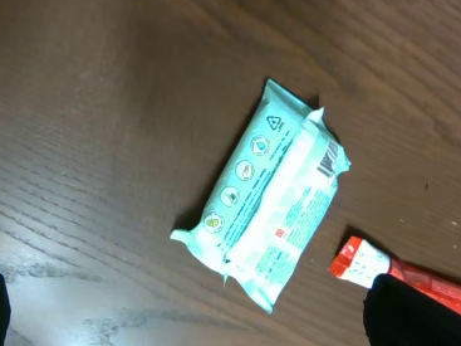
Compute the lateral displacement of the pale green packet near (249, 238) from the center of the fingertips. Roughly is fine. 4 centimeters to the right
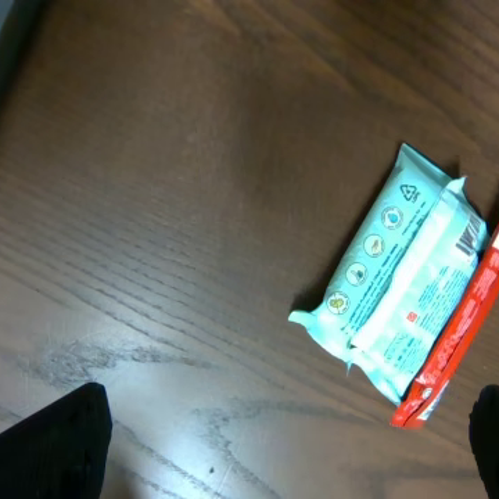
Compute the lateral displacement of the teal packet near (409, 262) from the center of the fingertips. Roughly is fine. 7 centimeters to the right
